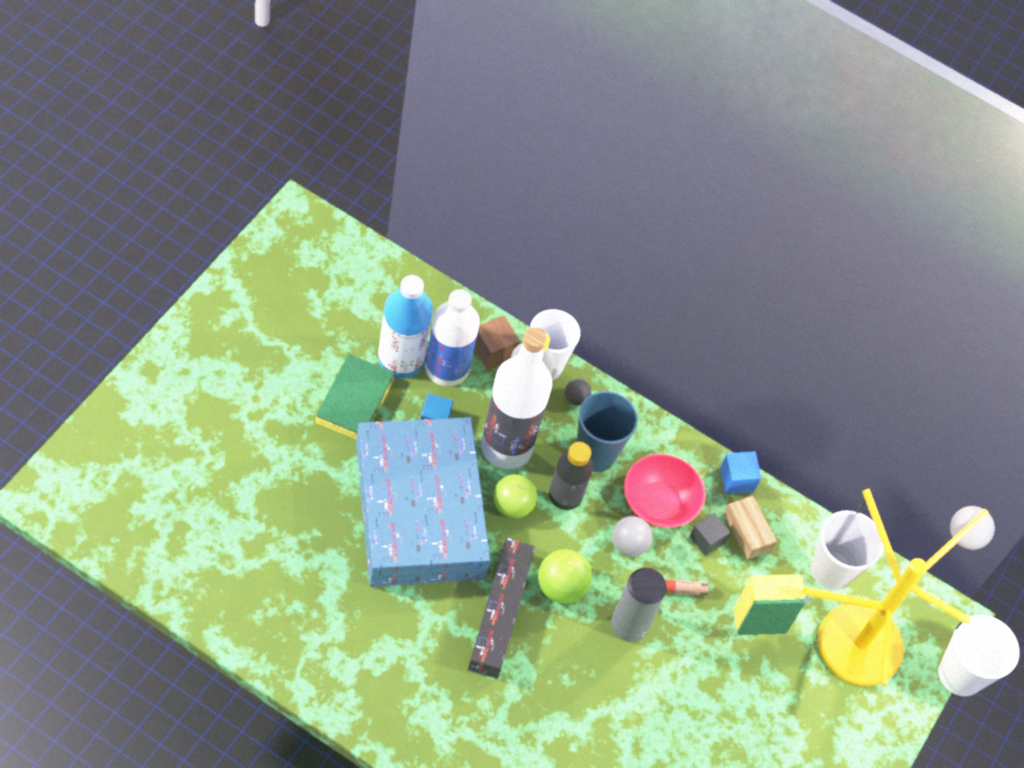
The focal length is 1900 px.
The distance between the lens and the box at (501, 608) is 2.6m.
The 3D distance between the bottle at (452, 340) and the box at (501, 608) comes to 0.4m.
The ball at (976, 532) appears at a camera distance of 2.5m.
The sponge at (354, 396) and the ball at (976, 532) sit about 0.9m from each other.
